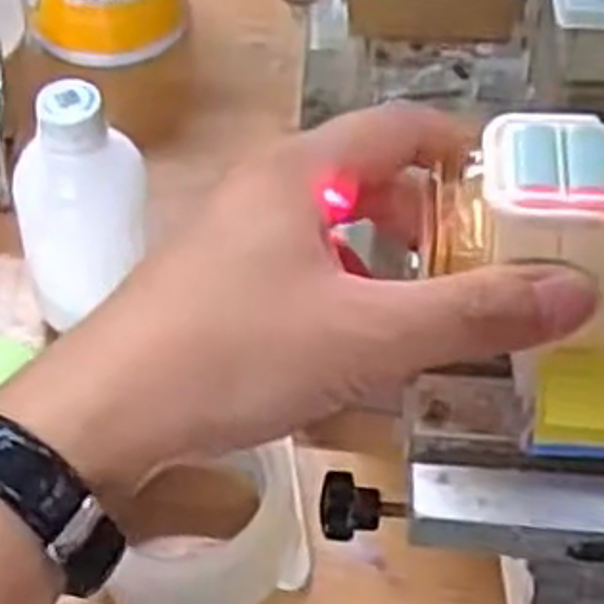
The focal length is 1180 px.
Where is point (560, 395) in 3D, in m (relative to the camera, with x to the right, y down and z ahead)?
(0.074, 0.028, 0.354)

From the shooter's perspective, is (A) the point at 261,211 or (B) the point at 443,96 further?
(B) the point at 443,96

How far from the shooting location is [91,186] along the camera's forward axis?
538 mm

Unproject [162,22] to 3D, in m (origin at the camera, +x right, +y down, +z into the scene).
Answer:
(-0.091, -0.181, 0.764)

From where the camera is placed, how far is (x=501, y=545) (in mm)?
371

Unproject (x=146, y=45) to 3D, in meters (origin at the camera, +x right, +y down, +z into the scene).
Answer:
(-0.103, -0.169, 0.779)

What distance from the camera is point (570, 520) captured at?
14.36 inches

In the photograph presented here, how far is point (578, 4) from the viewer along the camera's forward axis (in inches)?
15.11

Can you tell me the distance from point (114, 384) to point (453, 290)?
95 mm

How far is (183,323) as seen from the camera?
0.31 metres

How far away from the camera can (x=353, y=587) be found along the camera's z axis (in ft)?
1.75

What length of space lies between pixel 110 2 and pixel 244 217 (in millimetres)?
439

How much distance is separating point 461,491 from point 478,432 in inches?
0.88

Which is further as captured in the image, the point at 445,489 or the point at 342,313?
the point at 445,489

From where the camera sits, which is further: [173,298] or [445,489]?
[445,489]

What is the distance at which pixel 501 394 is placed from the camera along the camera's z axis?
15.32 inches

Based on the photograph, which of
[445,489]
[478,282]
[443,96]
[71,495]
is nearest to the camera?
[71,495]

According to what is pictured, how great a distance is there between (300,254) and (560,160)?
0.252 ft

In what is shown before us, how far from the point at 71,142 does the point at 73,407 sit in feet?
0.80

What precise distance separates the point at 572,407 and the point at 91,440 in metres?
0.14

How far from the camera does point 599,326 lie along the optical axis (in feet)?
1.14

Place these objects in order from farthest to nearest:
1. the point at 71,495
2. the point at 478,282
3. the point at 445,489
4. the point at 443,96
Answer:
the point at 443,96
the point at 445,489
the point at 478,282
the point at 71,495

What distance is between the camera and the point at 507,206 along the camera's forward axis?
335mm
